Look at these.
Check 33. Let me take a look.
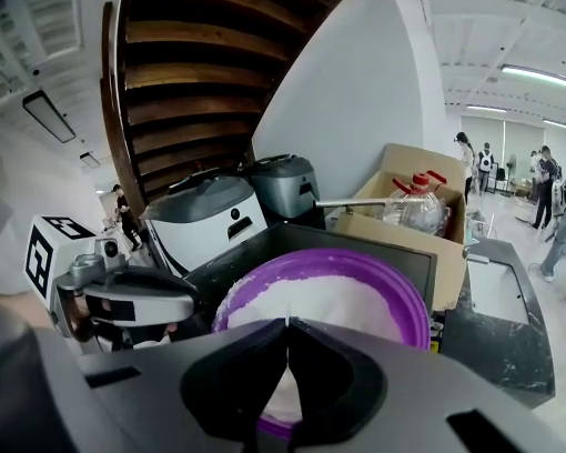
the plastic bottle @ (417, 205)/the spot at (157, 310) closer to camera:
spot at (157, 310)
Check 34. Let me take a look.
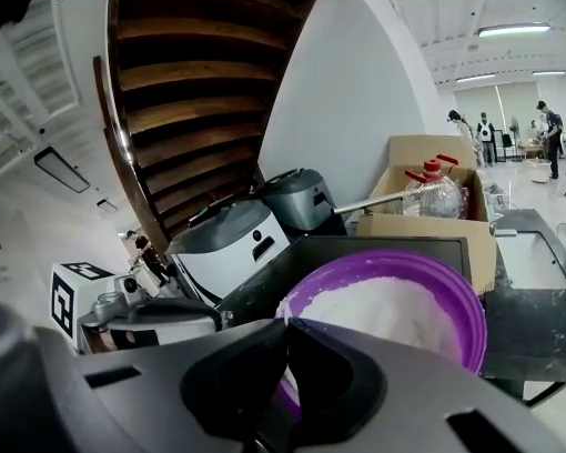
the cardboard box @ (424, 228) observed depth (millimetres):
498
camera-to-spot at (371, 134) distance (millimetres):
1085
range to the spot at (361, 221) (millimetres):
698
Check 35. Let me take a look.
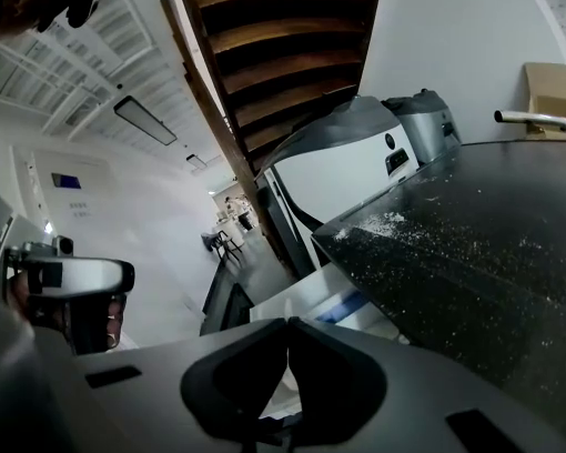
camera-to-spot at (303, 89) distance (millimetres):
1193
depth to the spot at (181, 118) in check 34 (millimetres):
946
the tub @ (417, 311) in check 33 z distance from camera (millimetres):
97
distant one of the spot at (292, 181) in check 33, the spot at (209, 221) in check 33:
spot at (292, 181) in check 33
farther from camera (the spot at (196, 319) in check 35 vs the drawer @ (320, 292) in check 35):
spot at (196, 319) in check 35
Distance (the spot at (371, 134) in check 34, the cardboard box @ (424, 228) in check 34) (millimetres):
916
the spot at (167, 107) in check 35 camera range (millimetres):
1727
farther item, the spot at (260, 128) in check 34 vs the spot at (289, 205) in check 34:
spot at (260, 128) in check 34
